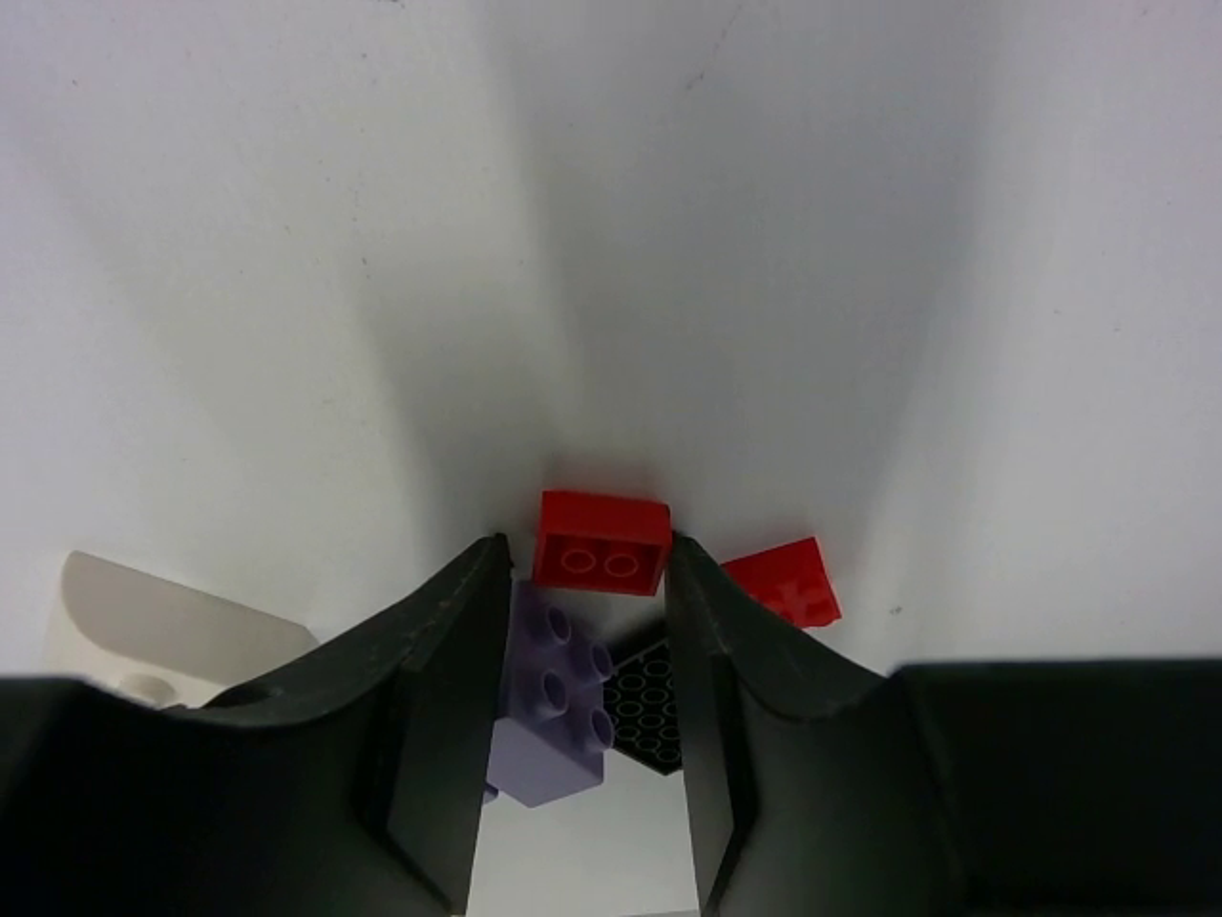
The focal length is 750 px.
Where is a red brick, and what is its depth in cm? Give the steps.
Location: (600, 543)
Endpoints: (536, 536), (669, 551)
Apparent span = √((669 - 536)² + (551 - 536)²) = 134 px
True span ≈ 2.4 cm
Distance from the camera = focal length · true span / apparent span = 750 · 2.4 / 134 = 13.4 cm
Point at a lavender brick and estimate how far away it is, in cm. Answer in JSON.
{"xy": [548, 698], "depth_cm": 13.8}
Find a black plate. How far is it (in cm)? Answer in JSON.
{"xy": [646, 705], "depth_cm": 18.0}
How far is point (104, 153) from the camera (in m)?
0.097
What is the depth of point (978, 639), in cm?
17.2
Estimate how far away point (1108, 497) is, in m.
0.142
